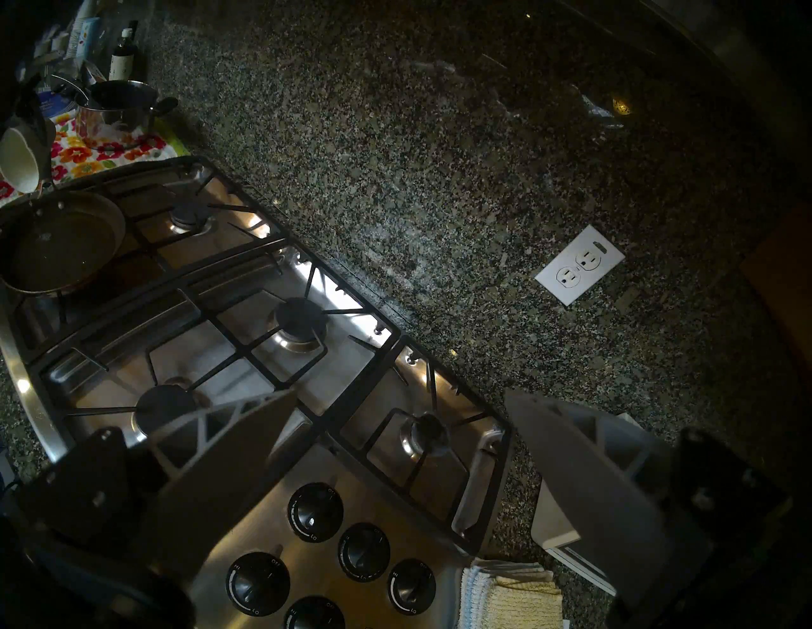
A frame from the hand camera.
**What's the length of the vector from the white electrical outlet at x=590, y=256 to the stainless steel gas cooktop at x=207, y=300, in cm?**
about 56.1 cm

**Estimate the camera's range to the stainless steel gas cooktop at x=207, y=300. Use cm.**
about 43.5 cm

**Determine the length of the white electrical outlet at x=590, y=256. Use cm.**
about 10.9 cm

